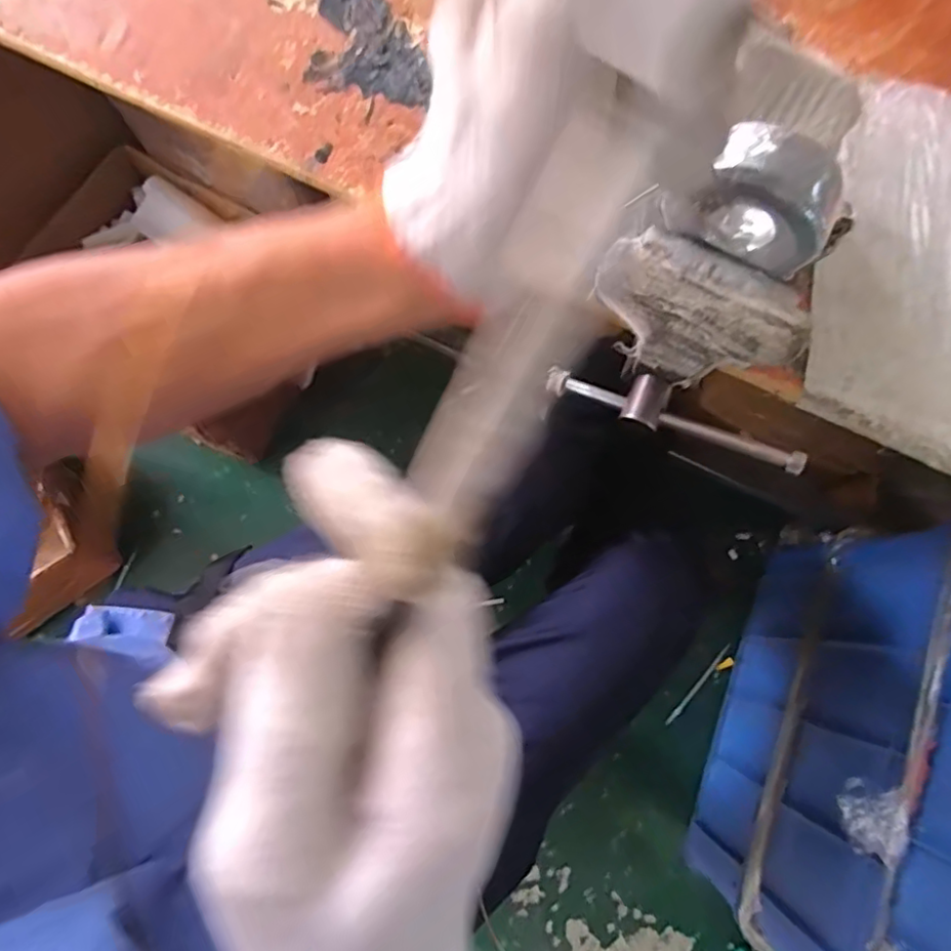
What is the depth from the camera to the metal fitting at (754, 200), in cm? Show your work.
Edge pixels: (663, 193), (815, 262)
True size parallel to the image plane ~ 7.6 cm
Size in pixels = sqrt((815 - 663)**2 + (262 - 193)**2) = 167 px
Focal length ~ 620 px
Distance = focal length * true size / size in pixels = 620 * 7.6 / 167 = 28.2 cm
